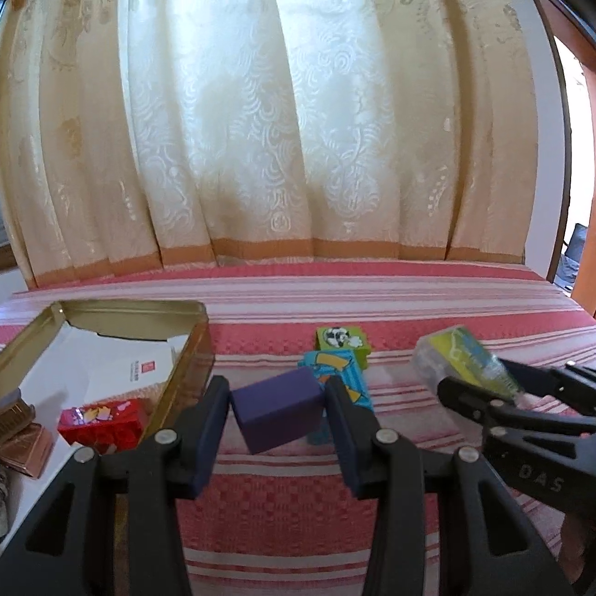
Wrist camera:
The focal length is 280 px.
Answer: to be horizontally centred in the photo, the red box at (100, 426) moves right.
Which way the purple rectangular foam block at (280, 410) moves to reach the red box at (100, 426), left or right in the image: left.
